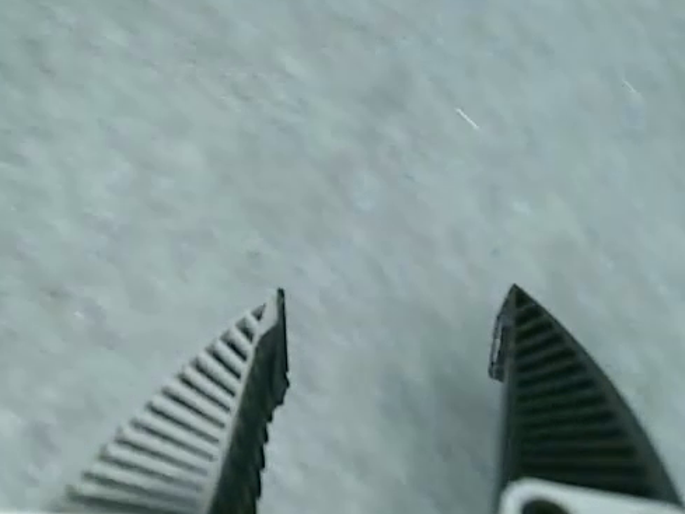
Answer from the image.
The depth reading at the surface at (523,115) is 29.9 cm.
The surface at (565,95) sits 30.2 cm from the camera.
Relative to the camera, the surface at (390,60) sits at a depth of 30.5 cm.
